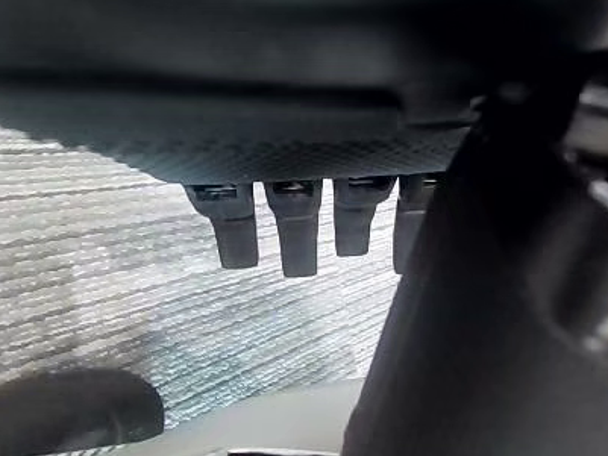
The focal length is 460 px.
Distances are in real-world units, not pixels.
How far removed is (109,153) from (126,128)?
0.015 m

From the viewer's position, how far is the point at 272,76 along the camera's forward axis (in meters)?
0.056

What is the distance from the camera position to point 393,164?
8.5cm

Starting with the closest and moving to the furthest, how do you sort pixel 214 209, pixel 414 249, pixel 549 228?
pixel 549 228 < pixel 414 249 < pixel 214 209

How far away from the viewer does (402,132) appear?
0.224 ft

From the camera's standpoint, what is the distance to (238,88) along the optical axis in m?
0.058

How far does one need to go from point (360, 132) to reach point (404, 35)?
2.0 centimetres

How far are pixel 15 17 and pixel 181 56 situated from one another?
1.7cm

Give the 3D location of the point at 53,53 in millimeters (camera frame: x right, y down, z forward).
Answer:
(-28, -20, 53)

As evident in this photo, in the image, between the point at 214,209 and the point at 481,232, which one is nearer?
the point at 481,232

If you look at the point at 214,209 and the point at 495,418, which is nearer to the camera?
the point at 495,418

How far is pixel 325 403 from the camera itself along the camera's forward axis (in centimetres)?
15.0

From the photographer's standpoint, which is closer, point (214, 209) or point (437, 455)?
point (437, 455)

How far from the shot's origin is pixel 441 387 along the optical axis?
0.212 feet

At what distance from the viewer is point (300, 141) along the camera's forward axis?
2.86 inches

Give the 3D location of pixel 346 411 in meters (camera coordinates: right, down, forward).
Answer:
(0.013, 0.057, 0.144)

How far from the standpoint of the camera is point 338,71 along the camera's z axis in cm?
5.5

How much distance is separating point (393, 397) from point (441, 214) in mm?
30

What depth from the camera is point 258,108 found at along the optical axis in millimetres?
62

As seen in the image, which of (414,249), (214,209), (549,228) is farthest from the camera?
(214,209)

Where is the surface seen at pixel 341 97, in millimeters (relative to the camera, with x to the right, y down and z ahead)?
(5, -17, 60)

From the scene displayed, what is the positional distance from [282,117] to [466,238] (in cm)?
3.0
